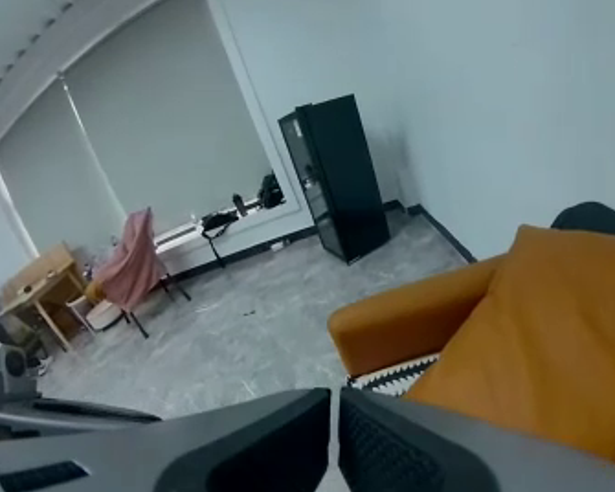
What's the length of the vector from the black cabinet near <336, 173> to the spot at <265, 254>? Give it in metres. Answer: About 1.244 m apart.
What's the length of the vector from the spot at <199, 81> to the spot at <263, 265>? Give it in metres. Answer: About 1.725 m apart.
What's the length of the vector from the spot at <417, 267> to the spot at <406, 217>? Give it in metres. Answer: About 0.753 m apart.
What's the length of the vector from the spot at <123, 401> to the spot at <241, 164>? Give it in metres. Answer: About 2.085 m apart.
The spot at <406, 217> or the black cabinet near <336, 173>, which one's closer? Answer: Should be the black cabinet near <336, 173>.
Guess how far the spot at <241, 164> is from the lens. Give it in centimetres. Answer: It's roughly 251.7 cm from the lens.
